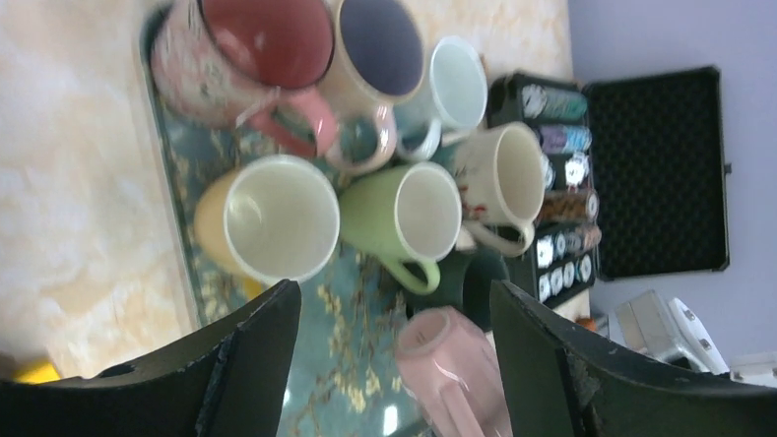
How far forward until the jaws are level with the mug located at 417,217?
19.3 centimetres.
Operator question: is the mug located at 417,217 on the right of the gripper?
Yes.
